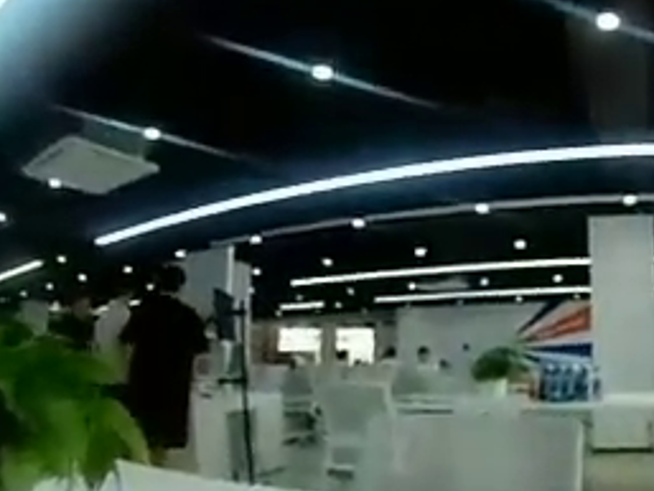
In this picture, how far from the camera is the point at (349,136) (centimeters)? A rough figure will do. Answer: 389 centimeters
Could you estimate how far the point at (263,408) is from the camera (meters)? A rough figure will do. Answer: 4.17 meters
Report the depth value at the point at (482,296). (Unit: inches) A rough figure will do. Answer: 185 inches
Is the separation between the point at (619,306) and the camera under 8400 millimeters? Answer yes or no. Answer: yes
